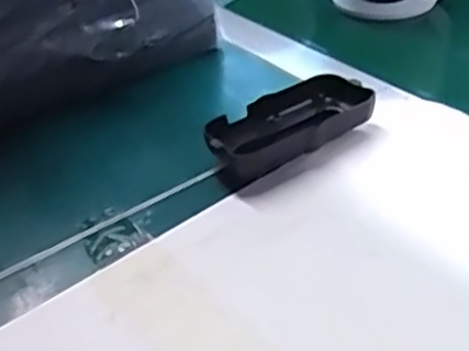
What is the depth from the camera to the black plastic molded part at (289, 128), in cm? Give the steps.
Edges: (219, 161), (369, 88)
Actual size parallel to the image plane ≈ 10.7 cm
Size in pixels = sqrt((369 - 219)^2 + (161 - 88)^2) = 167 px
Focal length ≈ 710 px
Distance from the camera = focal length * actual size / size in pixels = 710 * 10.7 / 167 = 45.5 cm
